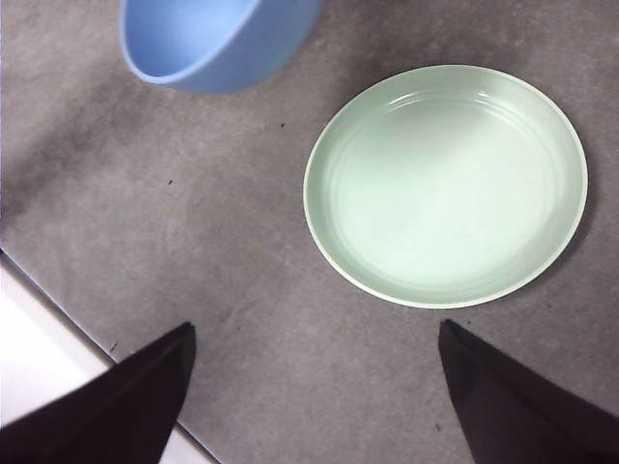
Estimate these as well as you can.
the blue bowl at (x=196, y=45) → the green plate at (x=446, y=183) length - 21.3 cm
the green plate real width - 20.0 cm
